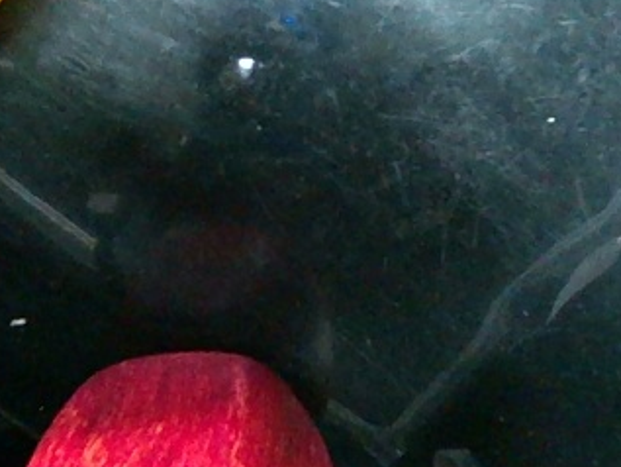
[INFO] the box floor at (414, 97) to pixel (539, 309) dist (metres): 0.061
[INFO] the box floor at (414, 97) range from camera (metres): 0.168
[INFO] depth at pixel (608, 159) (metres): 0.173
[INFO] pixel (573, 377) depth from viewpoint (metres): 0.196
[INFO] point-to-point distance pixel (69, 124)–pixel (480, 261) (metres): 0.102
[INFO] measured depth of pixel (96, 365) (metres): 0.197
